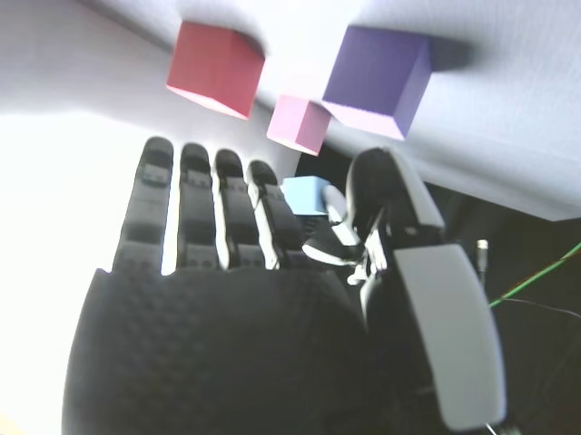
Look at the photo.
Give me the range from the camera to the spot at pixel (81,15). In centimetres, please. 29.4 centimetres
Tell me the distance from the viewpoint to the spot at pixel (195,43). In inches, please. 9.5 inches
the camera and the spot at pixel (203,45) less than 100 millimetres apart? no
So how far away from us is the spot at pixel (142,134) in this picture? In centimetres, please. 40.2 centimetres
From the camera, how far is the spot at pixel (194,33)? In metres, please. 0.243 metres
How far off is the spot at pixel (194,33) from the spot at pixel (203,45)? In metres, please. 0.018 metres
